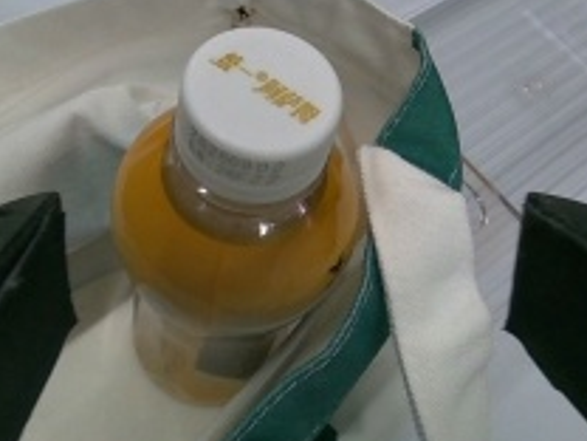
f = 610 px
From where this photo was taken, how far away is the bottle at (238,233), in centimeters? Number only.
12.4
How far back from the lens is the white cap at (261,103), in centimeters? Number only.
10.7
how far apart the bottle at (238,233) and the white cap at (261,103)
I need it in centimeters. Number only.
2.9
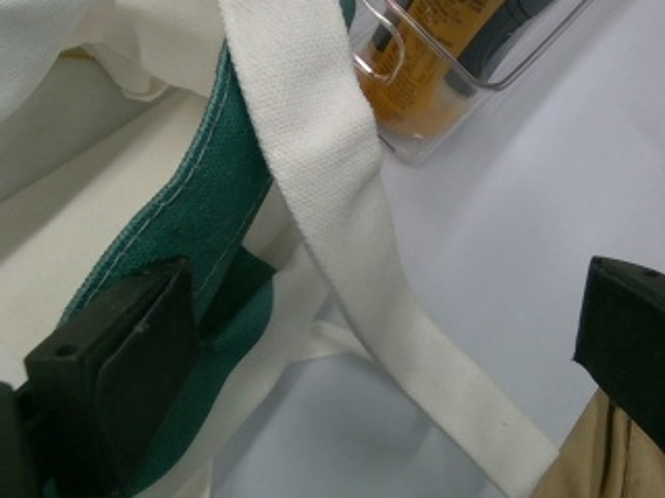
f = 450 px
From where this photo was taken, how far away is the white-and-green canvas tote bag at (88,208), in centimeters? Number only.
19.3
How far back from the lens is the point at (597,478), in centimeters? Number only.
27.1
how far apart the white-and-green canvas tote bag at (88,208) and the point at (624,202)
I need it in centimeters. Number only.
27.2
